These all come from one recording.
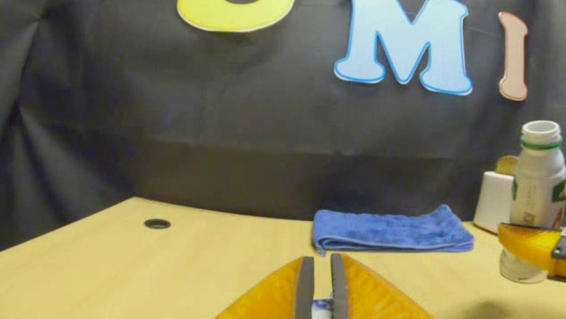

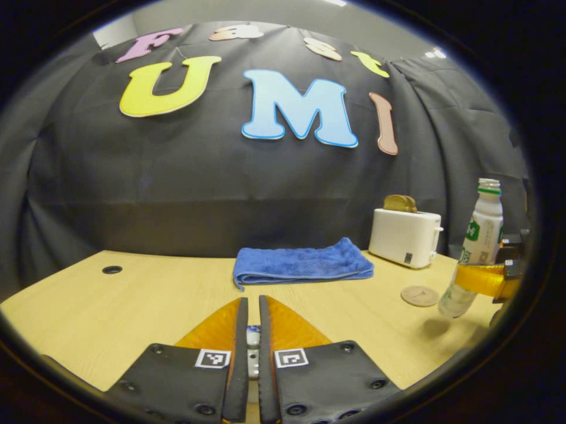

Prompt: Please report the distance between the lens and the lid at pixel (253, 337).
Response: I'd estimate 8.0 cm.

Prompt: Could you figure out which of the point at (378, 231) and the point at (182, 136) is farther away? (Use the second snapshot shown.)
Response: The point at (378, 231) is deeper.

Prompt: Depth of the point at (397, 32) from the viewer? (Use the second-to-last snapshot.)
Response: I'd say 62.5 cm.

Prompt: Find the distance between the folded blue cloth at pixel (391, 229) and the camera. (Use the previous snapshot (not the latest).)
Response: Roughly 57.0 cm.

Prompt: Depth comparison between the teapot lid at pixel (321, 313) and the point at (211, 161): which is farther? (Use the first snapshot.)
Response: Looks like the point at (211, 161).

